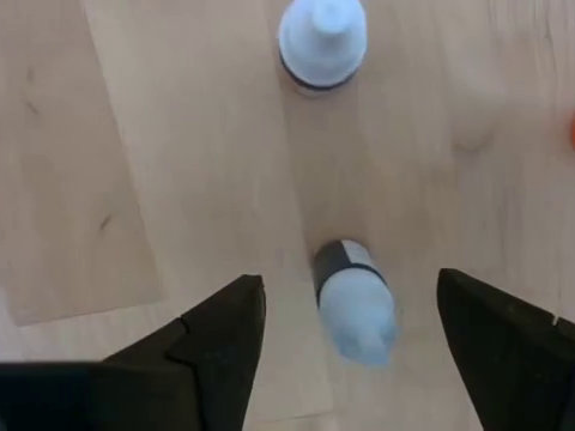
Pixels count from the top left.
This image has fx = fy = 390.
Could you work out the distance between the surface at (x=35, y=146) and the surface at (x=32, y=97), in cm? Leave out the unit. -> 1.3
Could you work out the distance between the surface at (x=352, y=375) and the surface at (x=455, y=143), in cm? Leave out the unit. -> 7.8
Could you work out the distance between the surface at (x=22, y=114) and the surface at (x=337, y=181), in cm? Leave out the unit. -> 8.6
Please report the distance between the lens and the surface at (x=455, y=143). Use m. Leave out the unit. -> 0.105
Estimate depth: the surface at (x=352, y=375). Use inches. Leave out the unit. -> 4.8
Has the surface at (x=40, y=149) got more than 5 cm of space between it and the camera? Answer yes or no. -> yes
